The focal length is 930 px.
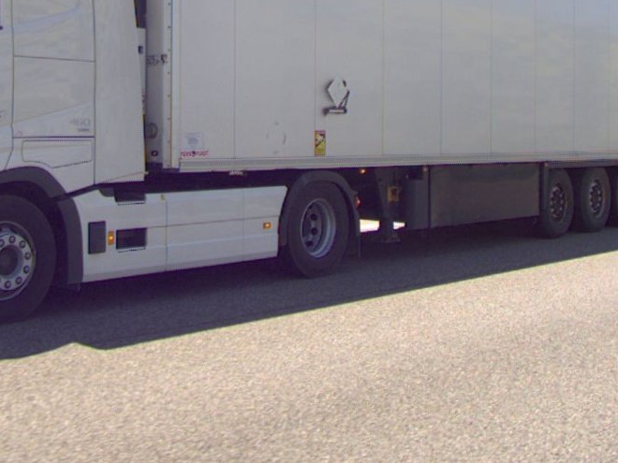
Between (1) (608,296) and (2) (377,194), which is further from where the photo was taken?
(2) (377,194)

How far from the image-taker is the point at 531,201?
43.7ft

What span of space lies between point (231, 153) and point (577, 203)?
760 cm

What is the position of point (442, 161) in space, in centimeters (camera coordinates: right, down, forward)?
(150, -81, 1135)

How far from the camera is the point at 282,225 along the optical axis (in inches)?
368

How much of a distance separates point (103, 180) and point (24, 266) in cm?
91

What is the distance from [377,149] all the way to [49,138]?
4.34 meters

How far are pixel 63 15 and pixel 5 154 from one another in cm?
122

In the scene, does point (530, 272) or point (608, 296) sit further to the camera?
point (530, 272)

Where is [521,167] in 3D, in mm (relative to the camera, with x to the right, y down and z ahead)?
(2734, -848, 13132)

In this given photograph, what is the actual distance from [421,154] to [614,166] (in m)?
5.47

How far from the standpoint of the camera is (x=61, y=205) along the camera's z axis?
7.24m

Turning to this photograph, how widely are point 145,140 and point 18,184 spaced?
137 cm

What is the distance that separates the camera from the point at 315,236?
970 centimetres

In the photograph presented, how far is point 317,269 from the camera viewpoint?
32.6ft

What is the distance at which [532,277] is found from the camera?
10037mm

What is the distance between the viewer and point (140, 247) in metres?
7.90

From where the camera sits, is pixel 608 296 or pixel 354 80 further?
pixel 354 80

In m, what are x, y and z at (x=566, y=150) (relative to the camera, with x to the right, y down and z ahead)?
(3.54, -1.15, 14.01)

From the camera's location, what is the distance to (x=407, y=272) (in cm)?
1004

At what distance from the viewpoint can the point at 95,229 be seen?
782cm
